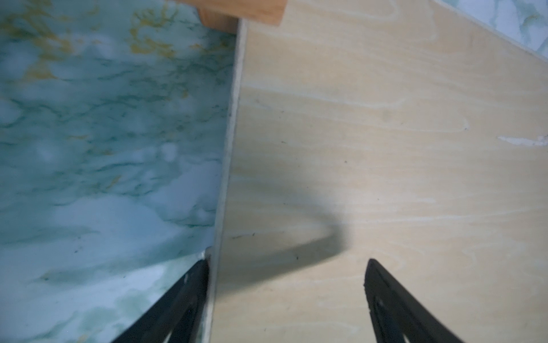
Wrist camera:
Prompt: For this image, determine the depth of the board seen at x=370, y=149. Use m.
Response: roughly 0.107 m

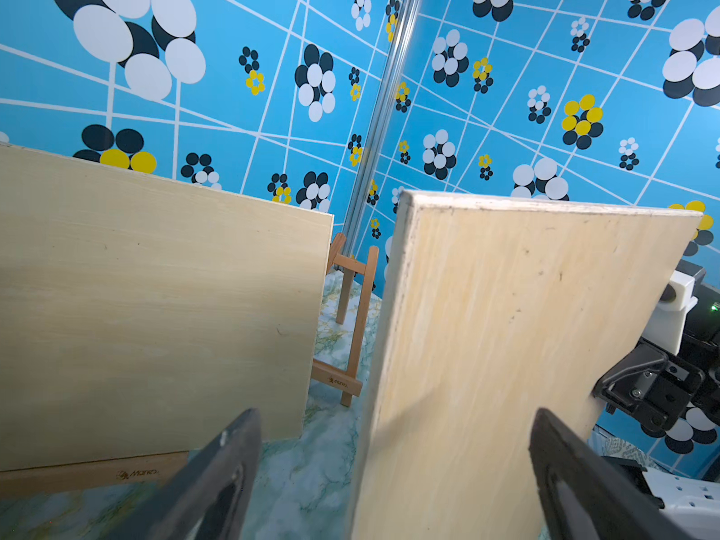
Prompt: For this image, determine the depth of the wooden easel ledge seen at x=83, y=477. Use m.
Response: roughly 0.381 m

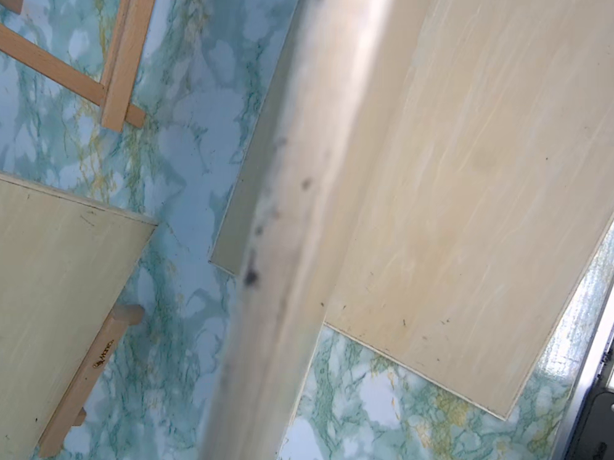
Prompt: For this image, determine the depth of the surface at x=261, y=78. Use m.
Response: roughly 0.408 m

